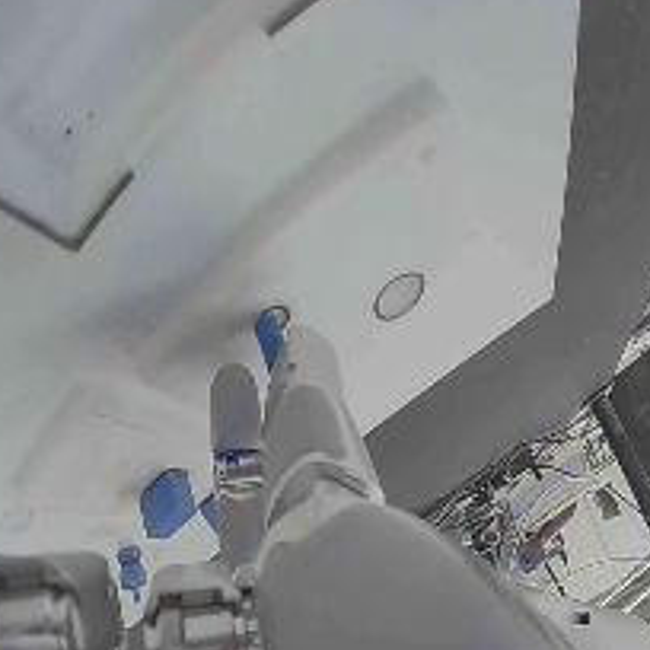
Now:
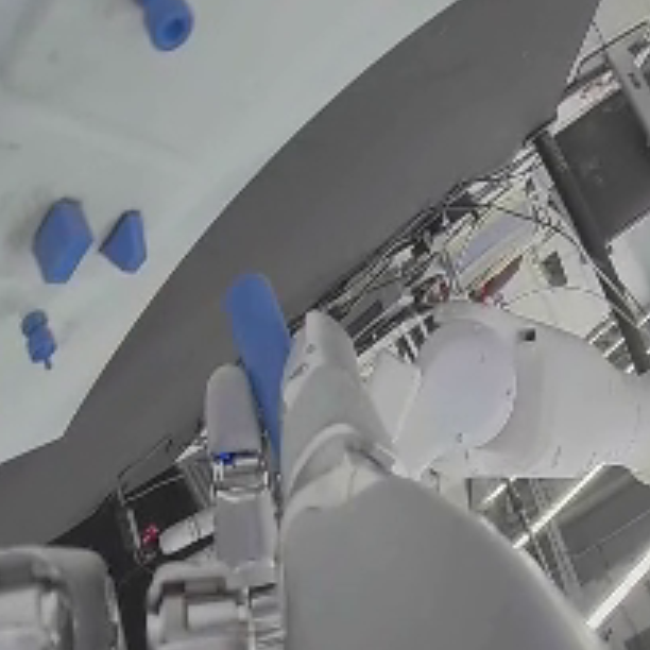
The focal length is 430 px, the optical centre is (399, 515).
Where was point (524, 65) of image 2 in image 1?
[585, 347]
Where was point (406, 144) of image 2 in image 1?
[476, 423]
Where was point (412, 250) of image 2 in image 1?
[474, 498]
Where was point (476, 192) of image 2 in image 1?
[535, 449]
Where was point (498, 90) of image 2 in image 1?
[561, 371]
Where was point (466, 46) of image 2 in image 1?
[535, 342]
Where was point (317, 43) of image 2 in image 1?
[407, 357]
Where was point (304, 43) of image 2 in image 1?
[396, 358]
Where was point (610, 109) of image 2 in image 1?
out of view
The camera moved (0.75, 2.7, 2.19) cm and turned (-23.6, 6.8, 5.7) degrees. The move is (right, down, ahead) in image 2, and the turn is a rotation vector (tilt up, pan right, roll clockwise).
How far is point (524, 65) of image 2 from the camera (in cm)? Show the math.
In image 1: (585, 347)
Lens distortion: too large to triangulate
Depth ~ 29.1 cm
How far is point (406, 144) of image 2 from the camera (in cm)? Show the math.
In image 1: (476, 423)
Lens distortion: too large to triangulate
Depth ~ 32.0 cm
